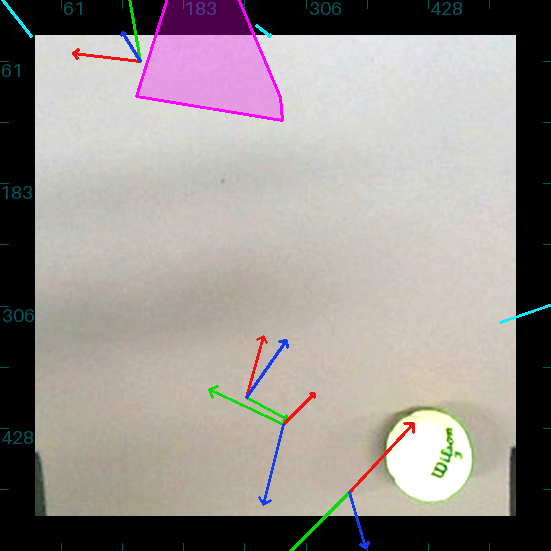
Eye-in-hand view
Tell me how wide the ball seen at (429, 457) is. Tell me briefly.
Probably around 0.068 m.
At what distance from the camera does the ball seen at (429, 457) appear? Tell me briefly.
0.618 m, roughly.
